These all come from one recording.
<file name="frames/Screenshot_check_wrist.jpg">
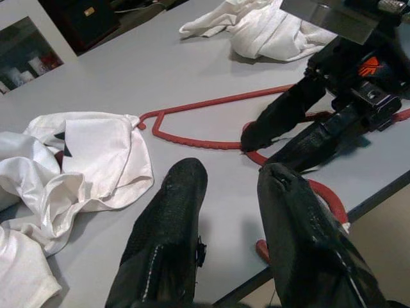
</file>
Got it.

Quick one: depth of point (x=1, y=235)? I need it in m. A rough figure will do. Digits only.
0.22

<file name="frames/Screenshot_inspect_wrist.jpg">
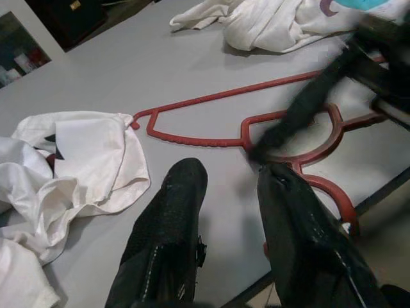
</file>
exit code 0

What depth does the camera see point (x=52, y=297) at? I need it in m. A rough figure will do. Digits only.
0.18

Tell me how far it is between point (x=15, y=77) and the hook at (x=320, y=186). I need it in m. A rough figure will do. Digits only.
1.23

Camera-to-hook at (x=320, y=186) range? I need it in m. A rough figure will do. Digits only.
0.17

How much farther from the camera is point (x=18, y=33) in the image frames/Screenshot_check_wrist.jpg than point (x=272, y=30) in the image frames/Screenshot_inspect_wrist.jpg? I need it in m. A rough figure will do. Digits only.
0.66

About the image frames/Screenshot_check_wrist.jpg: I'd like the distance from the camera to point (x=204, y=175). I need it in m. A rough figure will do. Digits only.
0.10

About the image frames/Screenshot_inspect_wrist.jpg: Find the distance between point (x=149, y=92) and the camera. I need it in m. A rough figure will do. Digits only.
0.36

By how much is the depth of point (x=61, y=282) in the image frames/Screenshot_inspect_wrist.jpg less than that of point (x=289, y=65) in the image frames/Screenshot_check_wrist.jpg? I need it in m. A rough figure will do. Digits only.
0.11

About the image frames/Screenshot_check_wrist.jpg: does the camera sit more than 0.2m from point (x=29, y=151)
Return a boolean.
True

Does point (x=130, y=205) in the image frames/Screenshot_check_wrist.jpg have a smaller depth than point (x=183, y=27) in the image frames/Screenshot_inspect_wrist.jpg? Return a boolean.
True

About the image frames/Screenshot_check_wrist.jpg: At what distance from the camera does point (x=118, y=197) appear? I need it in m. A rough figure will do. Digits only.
0.24

